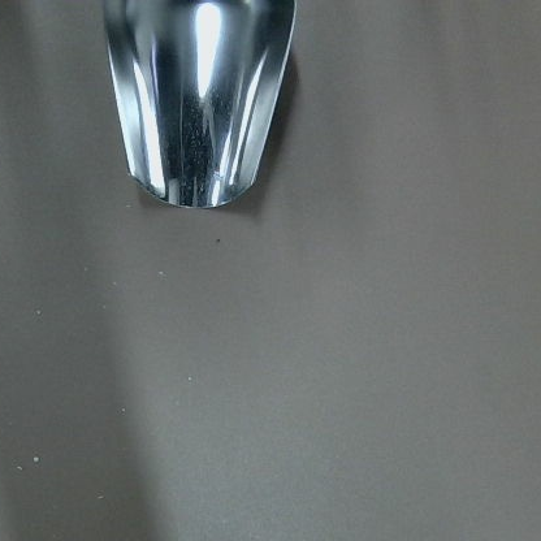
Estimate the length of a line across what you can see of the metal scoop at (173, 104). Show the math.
True size ≈ 8.4 cm
Edge pixels: (117, 104), (276, 104)
Size in the image = 276 - 117 = 159 px
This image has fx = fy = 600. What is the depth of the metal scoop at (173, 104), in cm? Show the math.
Distance from the camera = focal length × true size / size in the image = 600 × 8.4 / 159 = 31.7 cm
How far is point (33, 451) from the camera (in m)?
0.356
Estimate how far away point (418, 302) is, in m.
0.349
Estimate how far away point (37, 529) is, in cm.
35.9
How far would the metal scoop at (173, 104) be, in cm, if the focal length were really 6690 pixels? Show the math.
Distance from the camera = focal length × true size / size in the image = 6690 × 8.4 / 159 = 353.4 cm
